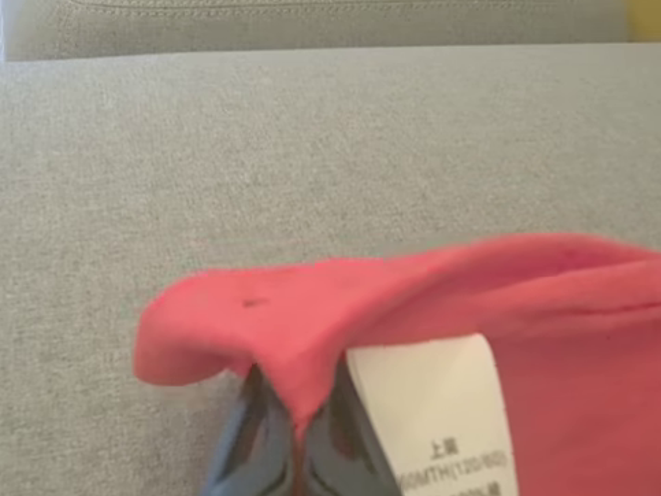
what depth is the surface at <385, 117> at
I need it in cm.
Approximately 32.7 cm.
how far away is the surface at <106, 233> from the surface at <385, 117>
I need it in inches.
Approximately 5.9 in.
